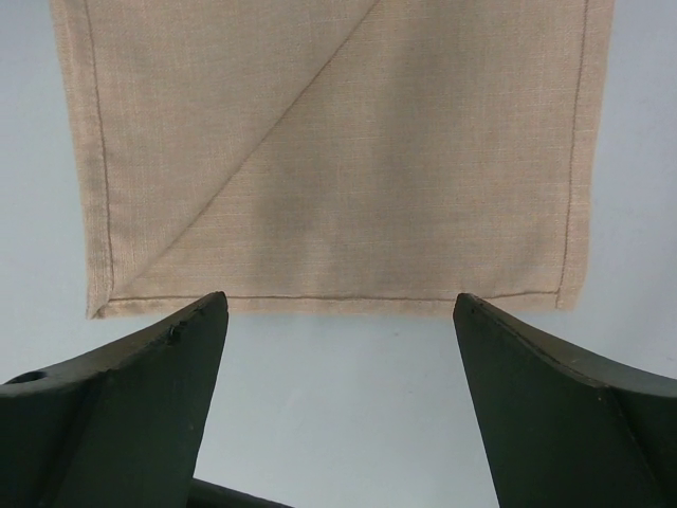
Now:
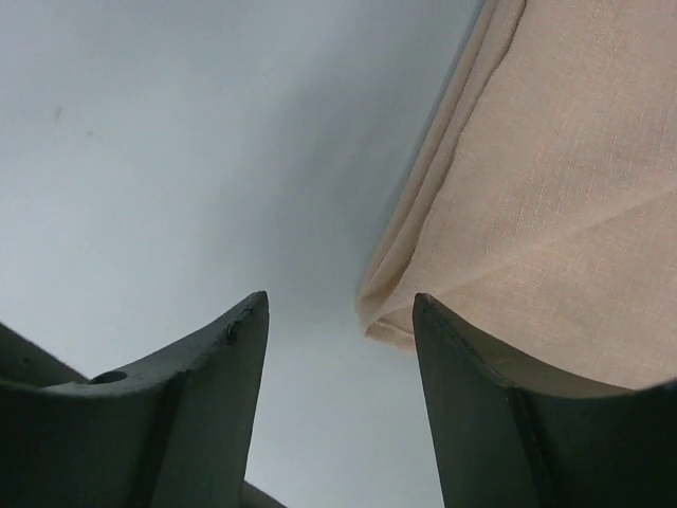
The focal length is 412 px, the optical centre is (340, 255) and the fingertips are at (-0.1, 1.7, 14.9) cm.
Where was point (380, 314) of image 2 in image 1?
[108, 295]
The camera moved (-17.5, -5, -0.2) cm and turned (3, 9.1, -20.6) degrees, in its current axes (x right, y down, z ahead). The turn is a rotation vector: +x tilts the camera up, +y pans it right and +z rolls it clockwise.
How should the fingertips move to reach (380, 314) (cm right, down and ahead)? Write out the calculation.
Match in image 1: (108, 295)
Lens distortion: small
Corrected for the turn = (108, 295) rotated by (-3, -9.1, 20.6) degrees = (10, 216)
Shift in x = 10 - 380 = -370 px
Pixels from centre = 10 - 340 = -330 px
Depth = (focal length * move right - pixels from centre * move ahead) / shift = (412 * (-17.5) - (-330) * (-0.2)) / (-370) = (-7210 - 66) / (-370) = -7276 / (-370) = 19.7 cm
Right of the camera = (x - centre x) * depth / focal length = (380 - 340) * 19.7 / 412 = 1.9 cm
Down from the camera = (y - centre y) * depth / focal length = (314 - 255) * 19.7 / 412 = 2.8 cm
From the fingertips = (right, down, depth) - fingertips = (1.9, 2.8, 19.7) - (-0.1, 1.7, 14.9) = (2.0, 1.1, 4.8) cm
Would closing now pinch that exact spot? no
